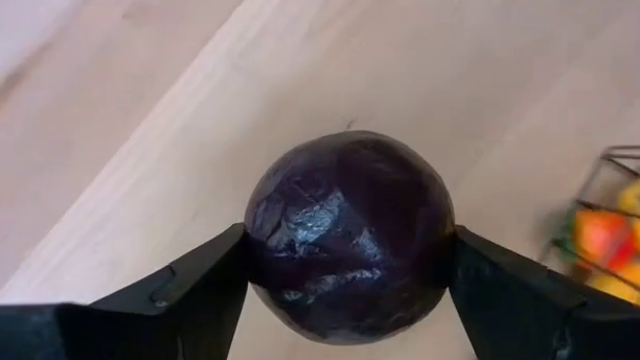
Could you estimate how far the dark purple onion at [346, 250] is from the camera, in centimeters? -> 8.8 centimeters.
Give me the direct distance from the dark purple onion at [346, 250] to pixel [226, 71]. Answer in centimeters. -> 10.6 centimeters.
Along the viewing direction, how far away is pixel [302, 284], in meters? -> 0.089 meters.
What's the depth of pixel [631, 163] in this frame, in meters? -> 0.190 meters.
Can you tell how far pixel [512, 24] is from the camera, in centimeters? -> 16.5 centimeters.
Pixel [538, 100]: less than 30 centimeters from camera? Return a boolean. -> True
